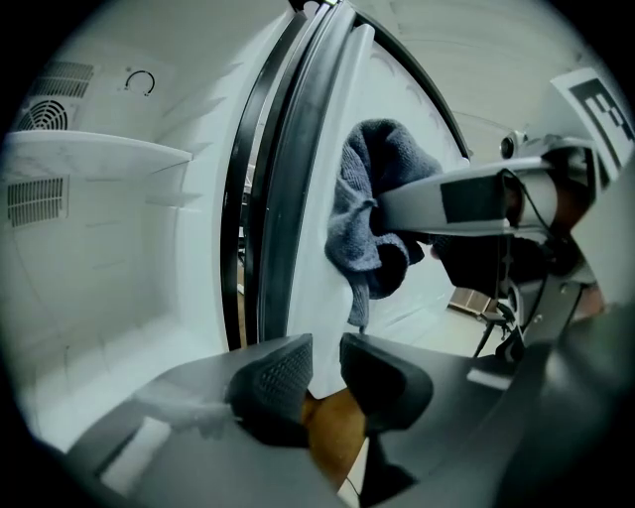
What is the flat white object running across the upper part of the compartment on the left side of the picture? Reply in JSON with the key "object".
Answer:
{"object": "shelf"}
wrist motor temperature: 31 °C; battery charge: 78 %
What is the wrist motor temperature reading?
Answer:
The wrist motor temperature is 31 °C.
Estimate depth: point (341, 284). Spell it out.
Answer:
Eight centimetres.
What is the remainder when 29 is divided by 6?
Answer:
The remainder is 5
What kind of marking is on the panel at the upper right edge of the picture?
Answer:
A black-and-white blocky square marker
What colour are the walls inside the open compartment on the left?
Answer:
The walls inside the compartment are white.
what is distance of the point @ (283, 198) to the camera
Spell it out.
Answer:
Nine centimetres.
